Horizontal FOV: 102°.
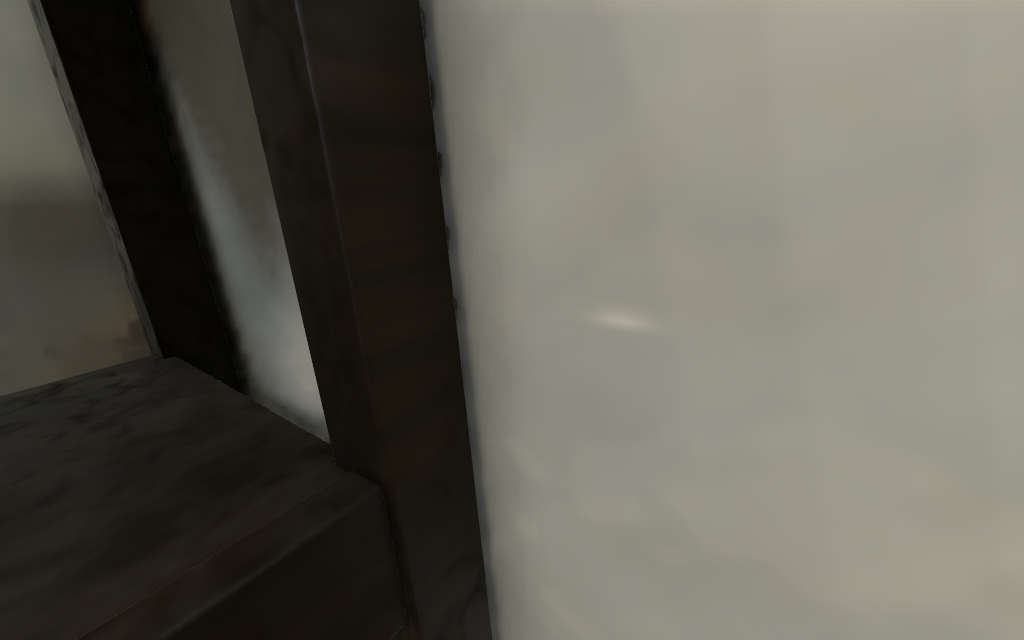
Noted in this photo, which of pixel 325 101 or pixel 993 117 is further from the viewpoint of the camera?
pixel 325 101

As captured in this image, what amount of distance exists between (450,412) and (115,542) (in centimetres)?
15.0

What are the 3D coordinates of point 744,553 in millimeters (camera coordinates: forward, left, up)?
(159, -89, -89)

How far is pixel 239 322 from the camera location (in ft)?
1.38

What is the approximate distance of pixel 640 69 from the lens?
13.4 cm

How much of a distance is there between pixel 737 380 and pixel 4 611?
272 millimetres

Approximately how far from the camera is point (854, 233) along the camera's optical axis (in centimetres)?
11.3

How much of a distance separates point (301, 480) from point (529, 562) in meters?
0.14

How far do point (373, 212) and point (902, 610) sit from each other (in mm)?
226

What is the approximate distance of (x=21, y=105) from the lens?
0.51 m

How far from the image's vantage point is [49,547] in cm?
17.7

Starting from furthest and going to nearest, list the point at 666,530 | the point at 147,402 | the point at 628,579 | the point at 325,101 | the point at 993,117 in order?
1. the point at 147,402
2. the point at 628,579
3. the point at 666,530
4. the point at 325,101
5. the point at 993,117

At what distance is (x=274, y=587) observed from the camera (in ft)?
0.52

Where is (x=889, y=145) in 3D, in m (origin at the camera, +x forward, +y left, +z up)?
(0.105, -0.095, 0.044)

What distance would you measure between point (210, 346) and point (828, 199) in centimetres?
50.9

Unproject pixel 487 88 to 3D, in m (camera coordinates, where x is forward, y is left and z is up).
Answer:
(0.170, 0.010, 0.095)

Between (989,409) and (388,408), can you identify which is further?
(388,408)

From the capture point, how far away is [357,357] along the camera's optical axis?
0.17 m

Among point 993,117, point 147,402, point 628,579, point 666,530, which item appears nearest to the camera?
point 993,117

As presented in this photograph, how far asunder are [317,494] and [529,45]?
208mm

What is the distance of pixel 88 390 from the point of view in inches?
13.29

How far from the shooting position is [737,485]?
0.502ft
